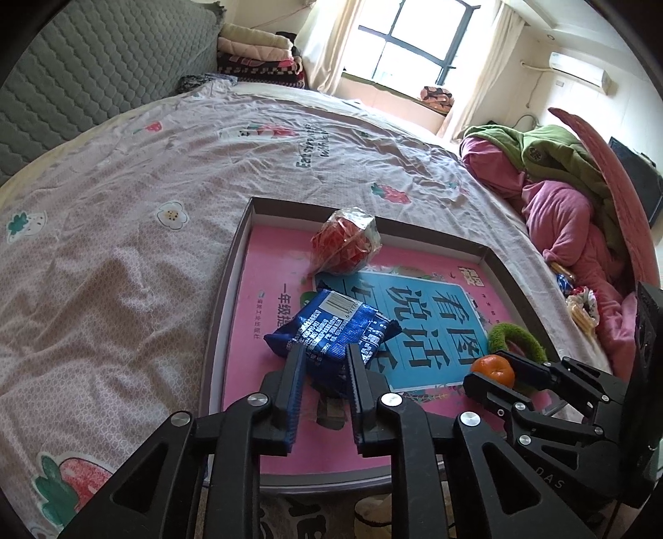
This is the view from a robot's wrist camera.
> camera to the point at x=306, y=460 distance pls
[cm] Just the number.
11.1
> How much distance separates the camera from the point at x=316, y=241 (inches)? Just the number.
7.8
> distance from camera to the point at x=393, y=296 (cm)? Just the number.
21.6
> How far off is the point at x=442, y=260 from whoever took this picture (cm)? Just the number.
28.3
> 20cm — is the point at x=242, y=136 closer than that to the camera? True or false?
false
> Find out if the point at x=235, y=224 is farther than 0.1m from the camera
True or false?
true
